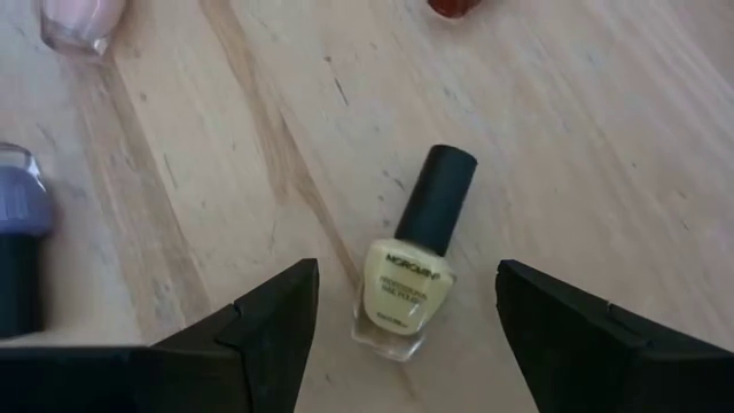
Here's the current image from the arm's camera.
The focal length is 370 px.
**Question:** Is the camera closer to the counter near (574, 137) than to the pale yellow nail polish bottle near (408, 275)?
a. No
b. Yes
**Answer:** a

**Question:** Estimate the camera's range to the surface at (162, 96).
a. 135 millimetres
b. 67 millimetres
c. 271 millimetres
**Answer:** a

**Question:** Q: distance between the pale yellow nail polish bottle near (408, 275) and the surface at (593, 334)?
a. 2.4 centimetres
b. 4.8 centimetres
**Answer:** b

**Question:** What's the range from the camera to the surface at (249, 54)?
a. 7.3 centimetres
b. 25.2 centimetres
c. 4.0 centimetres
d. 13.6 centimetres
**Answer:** d

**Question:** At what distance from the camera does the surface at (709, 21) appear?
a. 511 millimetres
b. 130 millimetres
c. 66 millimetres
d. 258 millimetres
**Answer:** b

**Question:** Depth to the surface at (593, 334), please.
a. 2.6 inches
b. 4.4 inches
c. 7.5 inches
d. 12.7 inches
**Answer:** a

